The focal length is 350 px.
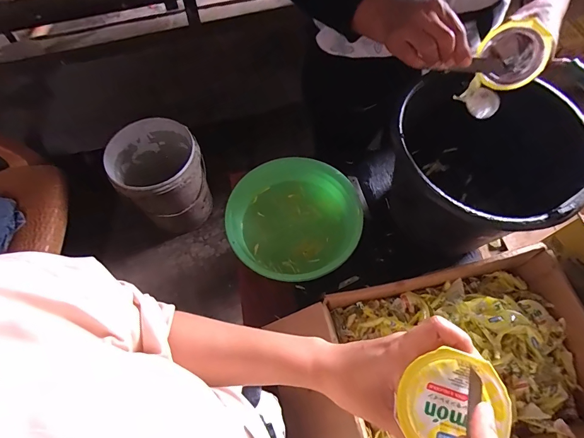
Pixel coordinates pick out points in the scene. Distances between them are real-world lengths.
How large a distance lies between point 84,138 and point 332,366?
5.684 feet

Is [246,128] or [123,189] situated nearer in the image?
[123,189]

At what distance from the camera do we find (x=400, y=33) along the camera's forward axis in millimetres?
420

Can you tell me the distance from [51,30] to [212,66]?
1.02 metres

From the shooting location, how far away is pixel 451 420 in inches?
9.42

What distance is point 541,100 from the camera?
572 millimetres

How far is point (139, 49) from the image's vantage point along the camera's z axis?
1.10 m

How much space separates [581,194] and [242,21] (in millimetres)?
963

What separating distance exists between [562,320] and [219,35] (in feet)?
3.56

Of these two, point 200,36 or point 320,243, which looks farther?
point 200,36

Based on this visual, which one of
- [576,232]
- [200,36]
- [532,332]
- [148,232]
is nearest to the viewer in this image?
[532,332]

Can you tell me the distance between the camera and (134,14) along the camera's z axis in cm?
172.1

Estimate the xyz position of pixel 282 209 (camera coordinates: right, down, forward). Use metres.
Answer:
(-0.018, -0.017, 0.660)

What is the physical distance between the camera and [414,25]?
416 mm

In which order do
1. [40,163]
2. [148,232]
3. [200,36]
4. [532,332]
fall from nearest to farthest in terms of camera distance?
[532,332]
[200,36]
[40,163]
[148,232]

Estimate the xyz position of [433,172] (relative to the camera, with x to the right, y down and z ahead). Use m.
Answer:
(0.267, -0.088, 0.662)

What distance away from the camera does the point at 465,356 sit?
245 mm

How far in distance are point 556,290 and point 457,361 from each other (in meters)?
0.37

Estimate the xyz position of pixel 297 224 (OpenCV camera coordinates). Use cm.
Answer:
(1.0, 1.0, 64.7)

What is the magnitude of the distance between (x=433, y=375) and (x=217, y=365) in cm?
18.6

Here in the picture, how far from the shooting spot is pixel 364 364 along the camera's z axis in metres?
0.27

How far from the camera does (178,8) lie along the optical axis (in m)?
1.75

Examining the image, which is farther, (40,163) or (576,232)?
(40,163)
